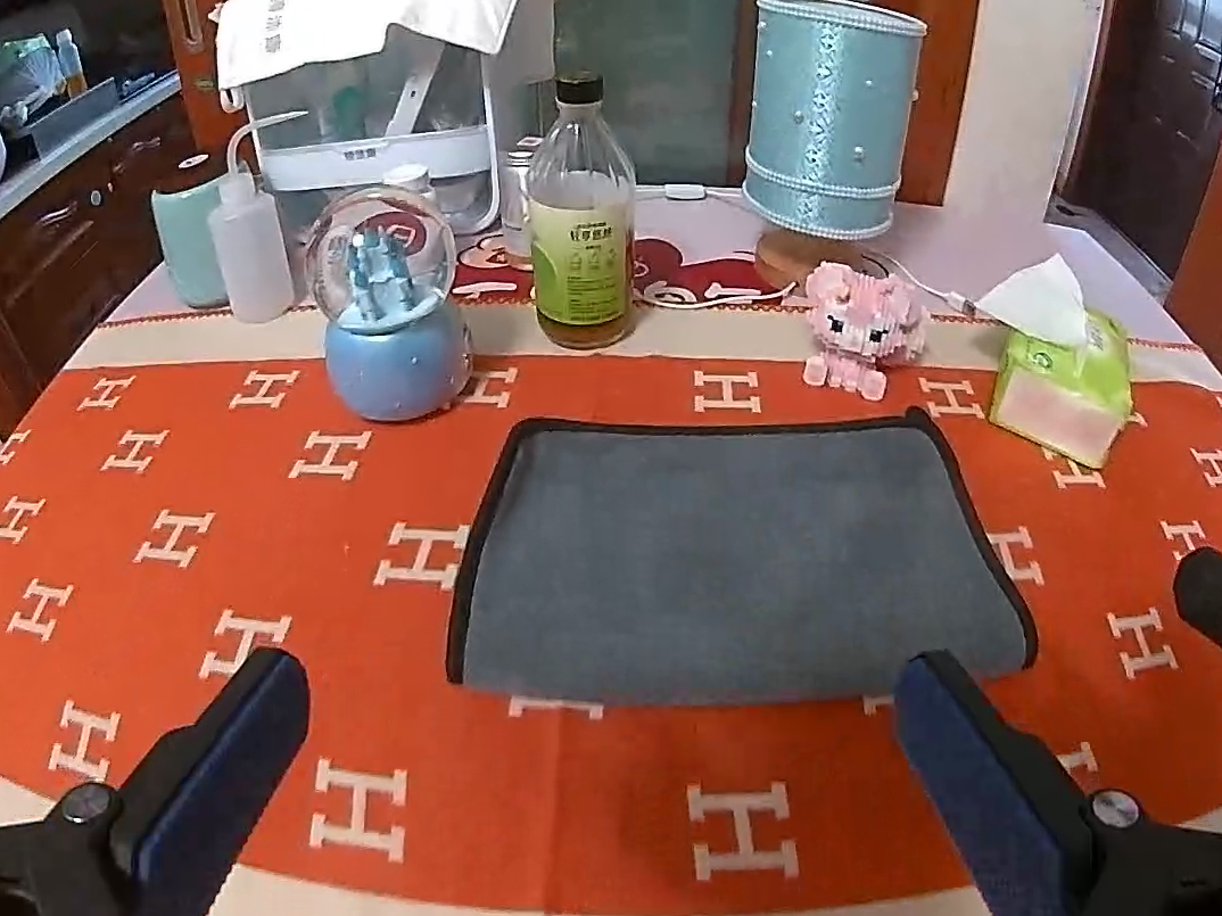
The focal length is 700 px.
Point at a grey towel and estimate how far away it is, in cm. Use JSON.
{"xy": [736, 563], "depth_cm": 36.3}
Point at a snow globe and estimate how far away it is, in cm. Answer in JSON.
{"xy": [395, 319], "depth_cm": 42.4}
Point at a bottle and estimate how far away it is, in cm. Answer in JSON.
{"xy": [583, 222], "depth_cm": 43.9}
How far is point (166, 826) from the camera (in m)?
0.064
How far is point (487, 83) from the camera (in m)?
0.546
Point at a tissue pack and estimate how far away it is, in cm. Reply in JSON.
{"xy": [1061, 381], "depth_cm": 40.0}
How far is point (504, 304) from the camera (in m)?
0.565
